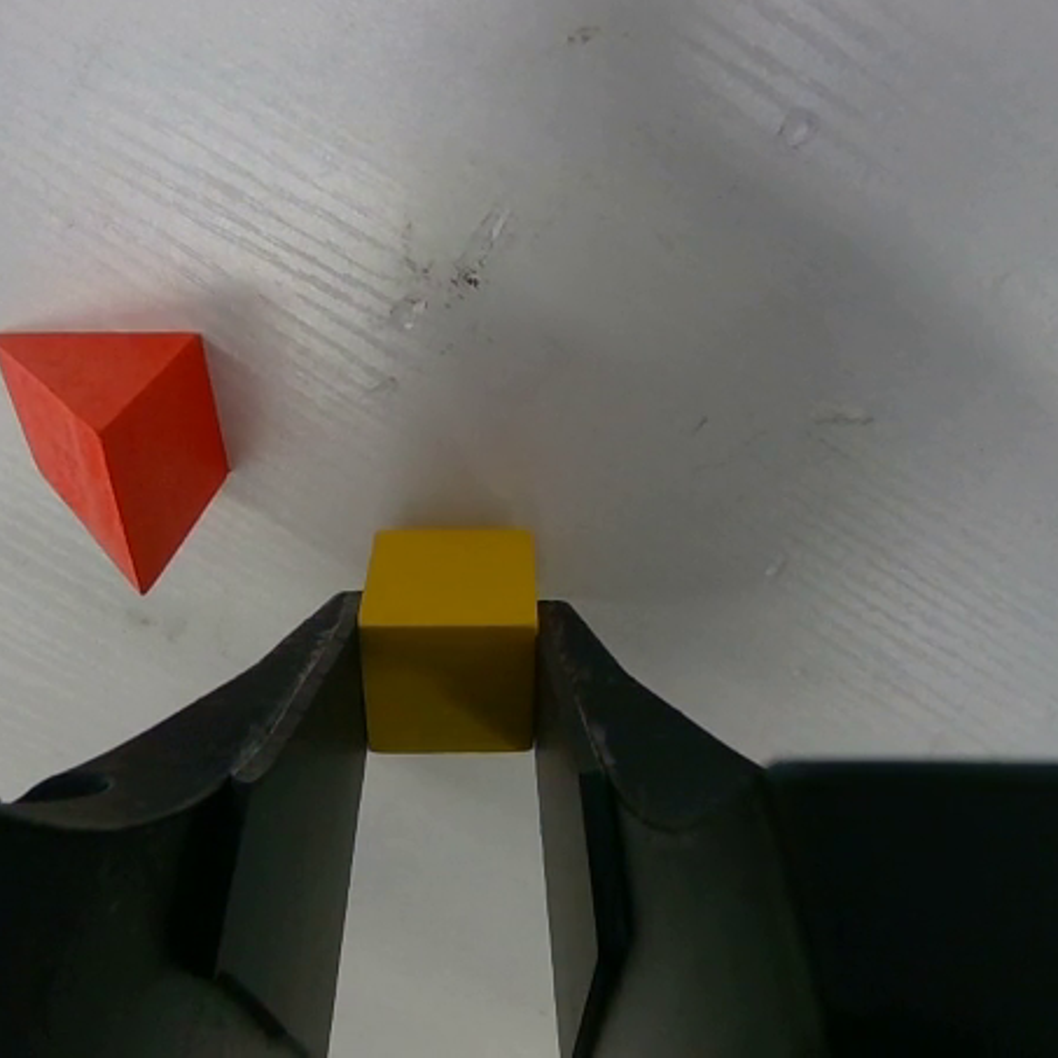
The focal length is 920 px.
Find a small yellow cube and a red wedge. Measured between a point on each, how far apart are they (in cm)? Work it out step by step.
Small yellow cube: at (449, 638), depth ≈ 12.7 cm
Red wedge: at (113, 447), depth ≈ 11.4 cm
Offset across the image ≈ 4.9 cm
Depth offset = 12.7 - 11.4 = 1.3 cm
Straight-line distance = √(offset across the image² + depth offset²) = √(4.9² + 1.3²) = 5.1 cm
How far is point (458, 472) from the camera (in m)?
0.15
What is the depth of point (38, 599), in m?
0.17
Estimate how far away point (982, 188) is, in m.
0.12
